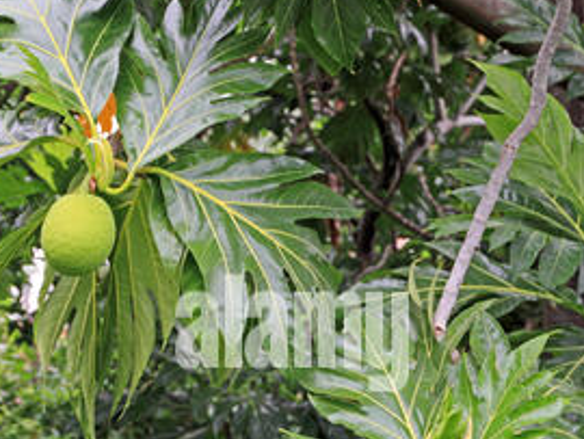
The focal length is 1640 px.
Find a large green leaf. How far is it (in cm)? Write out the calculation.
Location: (251, 219)
Opposite edges: (158, 169), (332, 273)
Size in pixels = √((332 − 158)² + (273 − 169)²) = 203 px
Actual size ≈ 31.0 cm
Distance from the camera = focal length × actual size ÷ size in pixels = 1640 × 31.0 ÷ 203 = 250.4 cm
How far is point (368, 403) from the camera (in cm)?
223.0
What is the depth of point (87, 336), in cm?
267.1
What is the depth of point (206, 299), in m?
2.48
